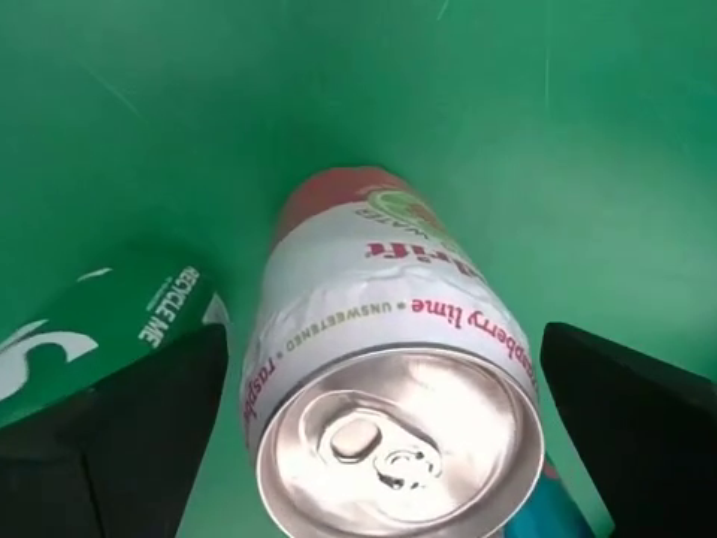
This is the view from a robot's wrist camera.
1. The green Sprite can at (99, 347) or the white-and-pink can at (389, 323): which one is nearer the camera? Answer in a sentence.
The white-and-pink can sits closer.
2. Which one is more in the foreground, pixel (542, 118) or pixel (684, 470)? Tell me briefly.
Pixel (684, 470), I think.
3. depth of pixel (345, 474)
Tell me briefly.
About 9.7 cm from the camera.
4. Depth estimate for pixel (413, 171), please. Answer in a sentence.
Its depth is about 19.4 cm.
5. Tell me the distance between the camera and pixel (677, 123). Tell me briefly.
Roughly 19.3 cm from the viewpoint.
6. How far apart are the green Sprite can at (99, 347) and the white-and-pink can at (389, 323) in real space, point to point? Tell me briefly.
approx 8.3 cm
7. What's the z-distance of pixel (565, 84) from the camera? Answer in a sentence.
It's about 18.4 cm away.
